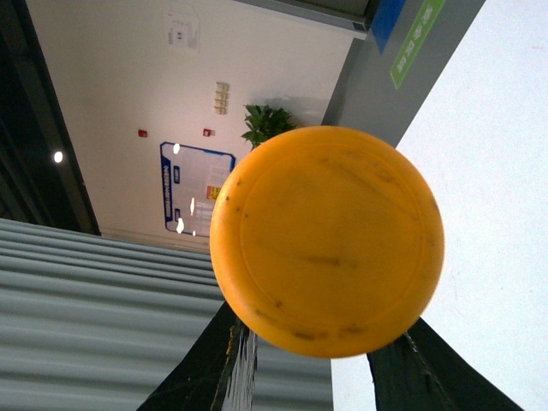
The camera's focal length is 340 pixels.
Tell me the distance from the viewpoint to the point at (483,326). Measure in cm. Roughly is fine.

33 centimetres

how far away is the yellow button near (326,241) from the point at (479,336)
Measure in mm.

351 millimetres

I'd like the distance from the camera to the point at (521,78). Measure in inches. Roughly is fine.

13 inches

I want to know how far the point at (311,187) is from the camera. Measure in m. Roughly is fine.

0.07 metres

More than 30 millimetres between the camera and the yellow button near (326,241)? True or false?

True

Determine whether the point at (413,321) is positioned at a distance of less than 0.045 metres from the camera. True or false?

False

